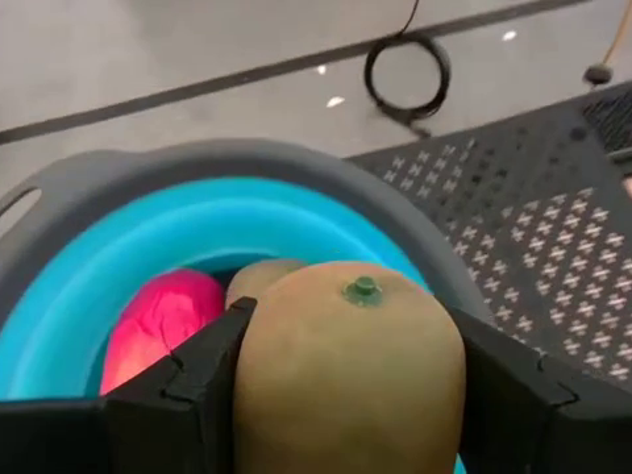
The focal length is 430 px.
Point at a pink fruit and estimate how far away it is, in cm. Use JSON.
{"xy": [169, 327], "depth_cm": 17.8}
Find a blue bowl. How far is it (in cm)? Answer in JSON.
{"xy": [74, 285], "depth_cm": 18.9}
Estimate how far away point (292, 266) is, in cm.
19.0
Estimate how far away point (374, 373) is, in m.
0.071
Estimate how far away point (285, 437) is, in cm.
7.1
